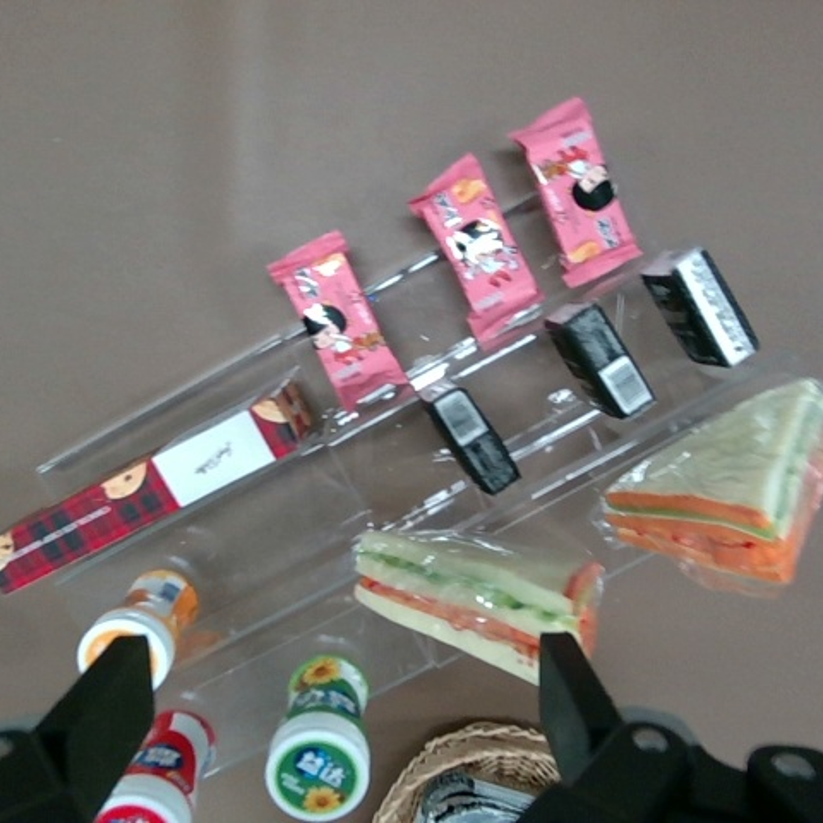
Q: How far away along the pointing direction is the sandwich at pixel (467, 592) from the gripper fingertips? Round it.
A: Around 19 centimetres forward.
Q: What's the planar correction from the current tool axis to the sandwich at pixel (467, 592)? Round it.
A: Move the gripper 5 centimetres right and 7 centimetres down.
